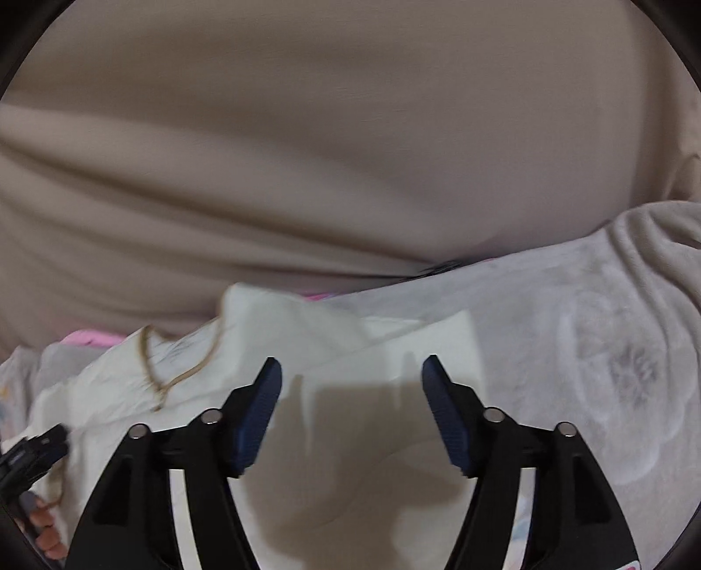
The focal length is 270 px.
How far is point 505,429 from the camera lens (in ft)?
0.214

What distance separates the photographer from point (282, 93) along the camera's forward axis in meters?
0.119

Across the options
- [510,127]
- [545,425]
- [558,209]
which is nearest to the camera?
[545,425]

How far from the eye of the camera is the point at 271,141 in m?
0.143

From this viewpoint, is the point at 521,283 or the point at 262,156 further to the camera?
the point at 521,283

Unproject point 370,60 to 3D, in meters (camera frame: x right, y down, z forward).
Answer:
(0.012, -0.132, 0.111)

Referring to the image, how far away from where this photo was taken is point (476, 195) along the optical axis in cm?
19.9

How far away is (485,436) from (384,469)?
0.092 metres

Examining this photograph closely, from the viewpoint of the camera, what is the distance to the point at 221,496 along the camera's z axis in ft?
0.143

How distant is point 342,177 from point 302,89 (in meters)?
0.069

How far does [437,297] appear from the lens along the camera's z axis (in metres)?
0.191

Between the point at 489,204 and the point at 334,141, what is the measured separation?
14.2 cm

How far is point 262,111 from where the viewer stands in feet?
0.411

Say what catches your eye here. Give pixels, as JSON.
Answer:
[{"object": "pale grey blanket", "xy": [591, 341]}, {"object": "neckline", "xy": [175, 363]}]

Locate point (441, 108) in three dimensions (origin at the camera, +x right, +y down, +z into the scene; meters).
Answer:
(0.060, -0.122, 0.141)

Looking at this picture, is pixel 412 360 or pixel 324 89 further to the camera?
pixel 412 360

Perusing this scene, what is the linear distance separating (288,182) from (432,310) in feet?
0.433

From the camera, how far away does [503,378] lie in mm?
145
